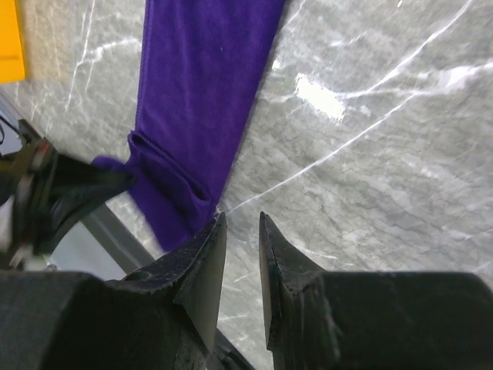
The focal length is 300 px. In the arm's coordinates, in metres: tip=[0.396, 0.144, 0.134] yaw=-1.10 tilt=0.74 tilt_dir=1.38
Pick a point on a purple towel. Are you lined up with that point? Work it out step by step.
Purple towel: at (201, 77)
Spot straight below the gripper: (337, 153)
Offset right in the picture ≈ -0.137 m
Offset up in the picture ≈ 0.048 m
Picture right, in the arm's axes = (cos(yaw), sin(yaw)) = (cos(-1.10), sin(-1.10)) = (0.454, -0.891)
Picture up, in the arm's axes = (-sin(yaw), cos(yaw)) = (0.891, 0.454)
Move = offset right * picture right + offset up * picture up = -0.137 * (0.454, -0.891) + 0.048 * (0.891, 0.454) = (-0.019, 0.144) m
Goal = tip + move = (0.396, 0.144) + (-0.019, 0.144) = (0.377, 0.288) m
Distance to move = sqrt((-0.019)^2 + 0.144^2) = 0.145 m
Lined up (within 0.02 m)? 0.145 >= 0.02, so no
